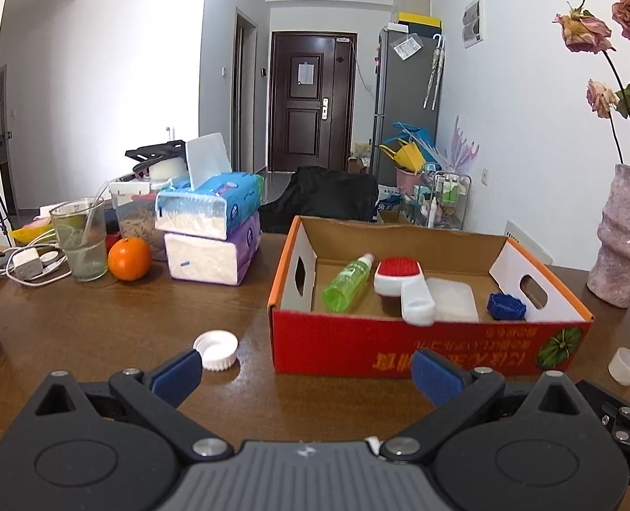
does the green bottle at (x=347, y=283) sit closer to the lens than the red cardboard box at (x=398, y=342) does
Write 1 for yes and 0 for no.
Answer:
0
Tell me the distance from the viewpoint to the blue cap at (x=506, y=307). Round it.
Answer:
35 centimeters, roughly.
Depth to the surface at (x=257, y=291), please. Round it.
Answer:
The surface at (x=257, y=291) sits about 41 centimeters away.
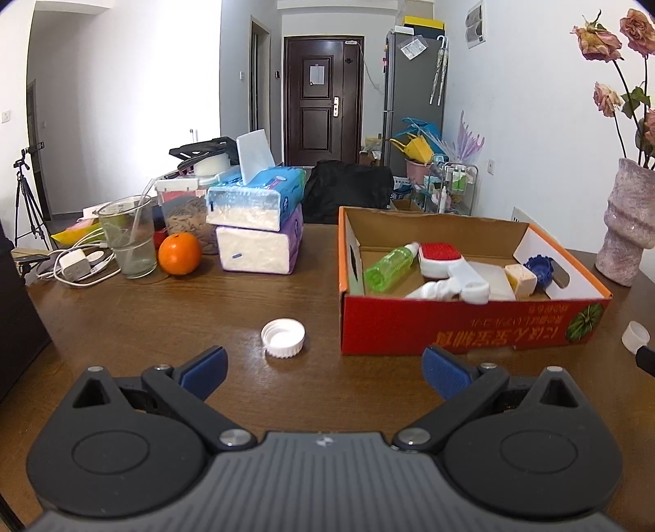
does the red cardboard box at (x=450, y=323) sit closer to the lens than the surface at (x=245, y=254) does
Write 1 for yes and 0 for no.
Answer:
1
Tell me the distance from the viewpoint to the white bottle cap at (x=283, y=338). Round it.
Answer:
28 centimeters, roughly.
Depth to the surface at (x=446, y=140), please. Round it.
Answer:
The surface at (x=446, y=140) sits about 244 centimeters away.
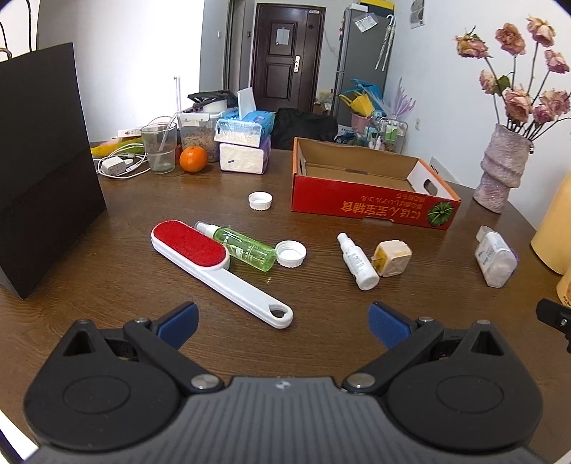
does the lint brush at (x=211, y=261) sit closer to the lens than the surface at (x=318, y=226) does
Write 1 for yes and 0 for no.
Answer:
1
Tell me the distance from the viewpoint to the green bottle at (x=246, y=246). Round it.
Answer:
34 centimeters, roughly.
Depth to the surface at (x=63, y=241), please. Round it.
Answer:
The surface at (x=63, y=241) sits about 33 centimeters away.
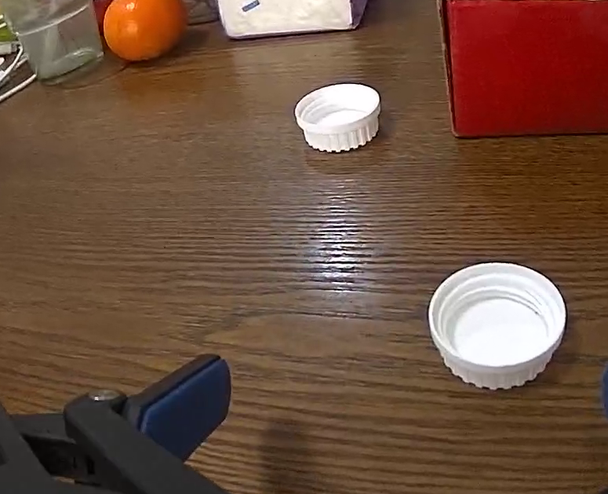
does the surface at (x=335, y=466) sit closer to the lens than the wooden counter at (x=108, y=257) does
Write 1 for yes and 0 for no.
Answer:
1
Tell me the distance from the viewpoint to the larger white cap at (x=498, y=323). Round it.
Answer:
17 centimeters, roughly.
Depth to the surface at (x=243, y=370), please. Round it.
Answer:
The surface at (x=243, y=370) sits about 19 centimeters away.
